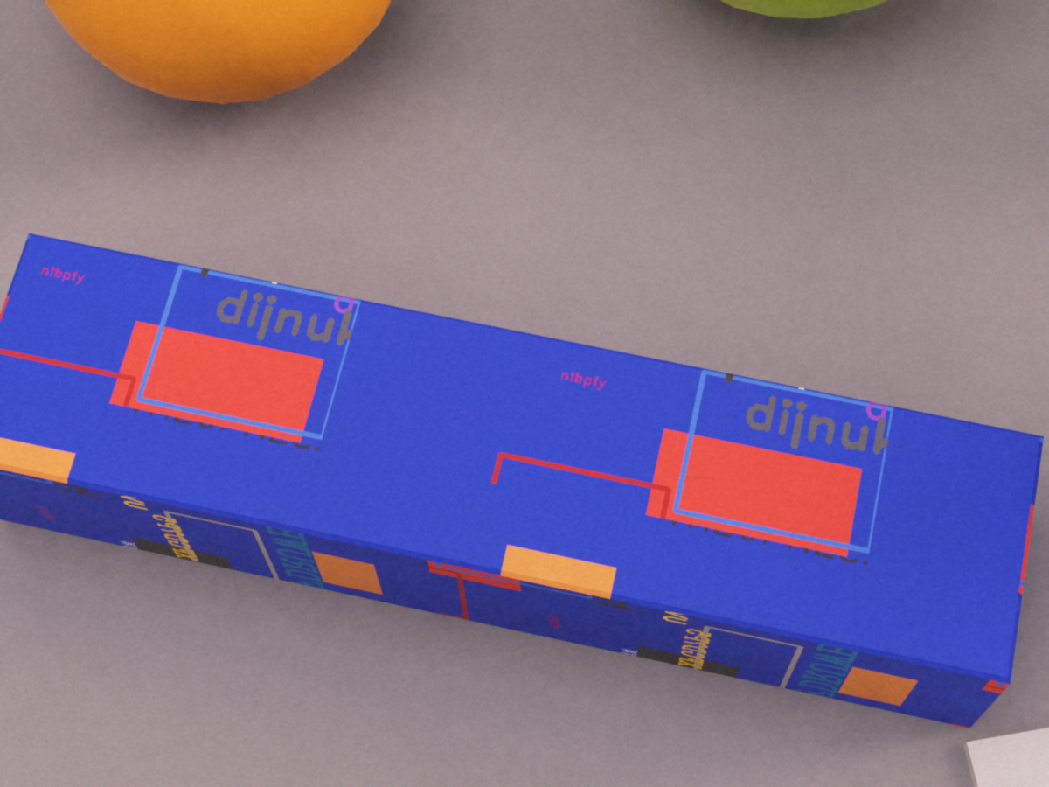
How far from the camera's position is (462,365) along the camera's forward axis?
1.170 ft

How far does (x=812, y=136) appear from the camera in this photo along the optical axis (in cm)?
41.5

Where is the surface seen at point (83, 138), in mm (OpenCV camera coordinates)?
(-93, -54, 417)

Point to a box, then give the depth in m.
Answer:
[517, 479], 0.348 m

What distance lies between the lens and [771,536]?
0.344 meters

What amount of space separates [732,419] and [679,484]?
1.6cm

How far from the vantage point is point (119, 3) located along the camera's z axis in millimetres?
368

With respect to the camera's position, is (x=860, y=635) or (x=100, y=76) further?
(x=100, y=76)

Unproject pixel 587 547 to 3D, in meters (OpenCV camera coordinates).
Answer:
(0.011, 0.027, 0.343)

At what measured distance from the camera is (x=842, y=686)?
35.9 centimetres

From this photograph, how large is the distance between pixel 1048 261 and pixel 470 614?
0.140 m

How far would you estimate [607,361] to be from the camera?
1.169 ft

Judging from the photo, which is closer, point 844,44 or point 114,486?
point 114,486

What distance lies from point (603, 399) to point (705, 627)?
0.045m

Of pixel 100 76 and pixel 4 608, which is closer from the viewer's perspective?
pixel 4 608

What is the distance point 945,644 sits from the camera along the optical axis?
33.6cm

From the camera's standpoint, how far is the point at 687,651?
361 mm
